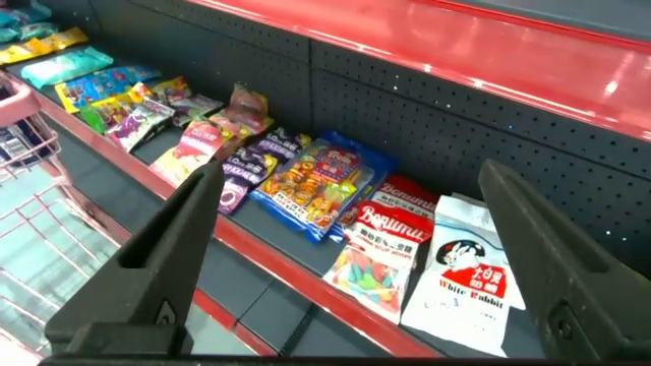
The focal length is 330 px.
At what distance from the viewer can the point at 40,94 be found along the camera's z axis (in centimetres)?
87.3

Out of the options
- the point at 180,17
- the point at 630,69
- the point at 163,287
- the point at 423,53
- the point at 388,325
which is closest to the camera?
the point at 163,287

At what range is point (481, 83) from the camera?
18.8 centimetres

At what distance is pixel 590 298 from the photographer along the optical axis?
72 millimetres

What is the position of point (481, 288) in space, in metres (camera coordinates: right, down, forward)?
(0.216, 0.143, 0.470)

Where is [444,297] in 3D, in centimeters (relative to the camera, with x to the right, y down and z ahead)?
(16.4, 15.6, 47.1)

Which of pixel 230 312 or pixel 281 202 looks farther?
pixel 230 312

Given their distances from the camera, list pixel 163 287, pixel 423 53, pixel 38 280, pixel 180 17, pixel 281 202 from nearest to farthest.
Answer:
pixel 163 287 < pixel 423 53 < pixel 281 202 < pixel 180 17 < pixel 38 280

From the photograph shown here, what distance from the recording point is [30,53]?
40.19 inches

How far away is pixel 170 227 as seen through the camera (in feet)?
0.307

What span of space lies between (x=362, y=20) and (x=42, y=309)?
1.260m

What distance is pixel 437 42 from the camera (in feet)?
0.639

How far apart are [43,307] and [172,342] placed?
4.217 ft

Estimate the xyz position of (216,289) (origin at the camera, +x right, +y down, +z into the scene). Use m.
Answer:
(-0.307, 0.286, 0.929)

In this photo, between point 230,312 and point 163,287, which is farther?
point 230,312

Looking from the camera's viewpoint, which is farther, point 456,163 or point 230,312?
point 230,312

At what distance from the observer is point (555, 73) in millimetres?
170

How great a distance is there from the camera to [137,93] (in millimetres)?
845

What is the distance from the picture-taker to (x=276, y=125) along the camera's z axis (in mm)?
819

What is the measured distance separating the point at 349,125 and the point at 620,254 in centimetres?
50.3

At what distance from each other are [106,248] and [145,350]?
128.8 cm

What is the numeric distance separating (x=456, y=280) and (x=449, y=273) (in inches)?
0.48

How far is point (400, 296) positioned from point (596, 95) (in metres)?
0.380
